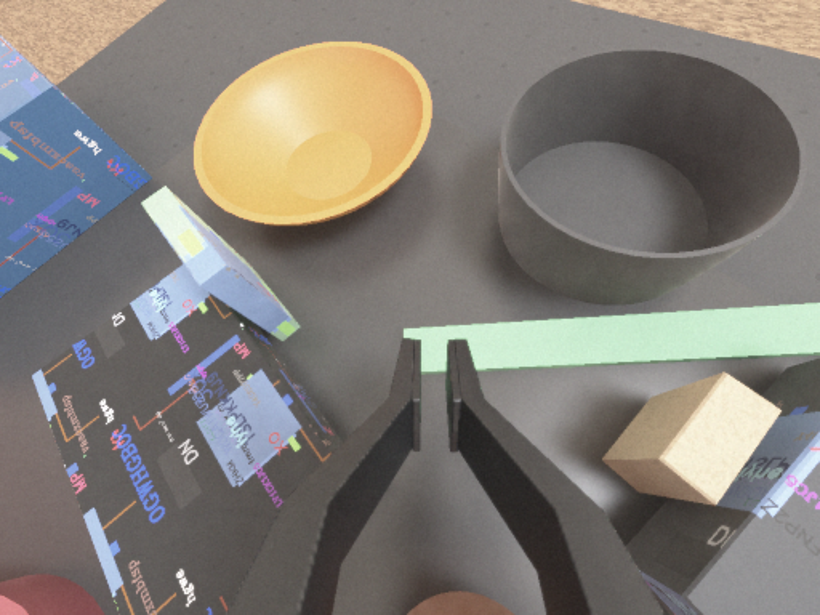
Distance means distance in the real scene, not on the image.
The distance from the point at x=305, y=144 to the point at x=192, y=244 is 135 mm.
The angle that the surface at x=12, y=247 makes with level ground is 90 degrees.
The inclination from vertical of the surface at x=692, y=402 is 1 degree.
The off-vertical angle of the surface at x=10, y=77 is 90 degrees.
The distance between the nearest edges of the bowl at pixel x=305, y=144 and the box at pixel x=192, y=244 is 13 mm.
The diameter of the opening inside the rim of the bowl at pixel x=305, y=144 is 128 mm.
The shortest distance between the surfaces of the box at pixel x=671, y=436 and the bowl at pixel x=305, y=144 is 149 mm.
